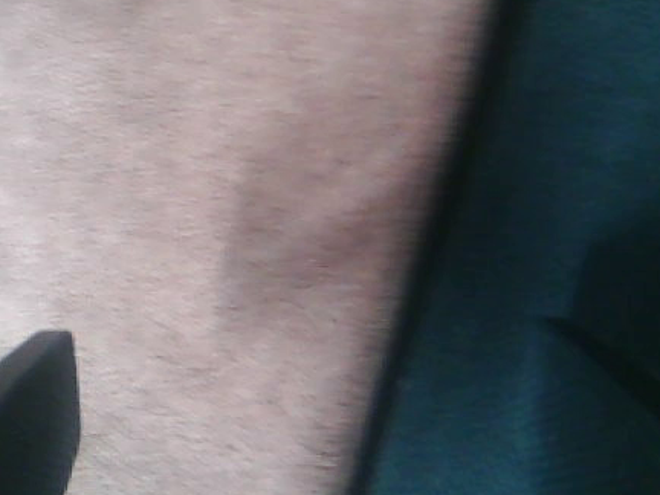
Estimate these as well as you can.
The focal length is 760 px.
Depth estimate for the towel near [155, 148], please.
~14.8 cm

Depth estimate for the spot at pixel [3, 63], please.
~15.9 cm

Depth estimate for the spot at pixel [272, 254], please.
~14.3 cm

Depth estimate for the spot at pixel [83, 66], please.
~15.0 cm

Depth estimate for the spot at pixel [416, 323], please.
~14.4 cm

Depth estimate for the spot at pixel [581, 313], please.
~13.2 cm

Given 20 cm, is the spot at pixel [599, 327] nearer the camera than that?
yes

